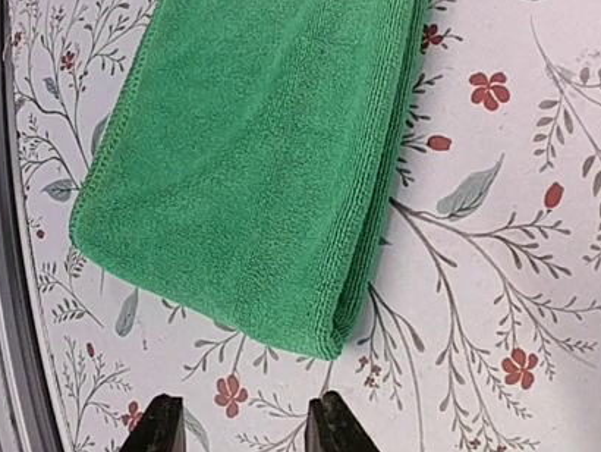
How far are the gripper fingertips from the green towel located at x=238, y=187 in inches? 5.1 inches
